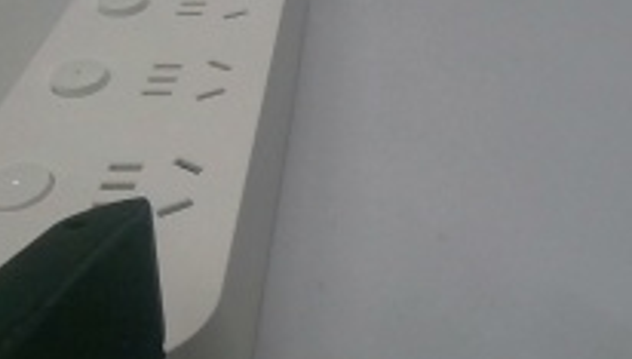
The range from the camera to the spot at pixel [32, 200] is 0.15 m.
The estimated depth of the spot at pixel [280, 170] from the camera is 0.19 m.
The range from the camera to the spot at pixel [526, 317] is 0.16 m.
From the viewpoint of this photo, the spot at pixel [357, 299] is 0.16 m away.
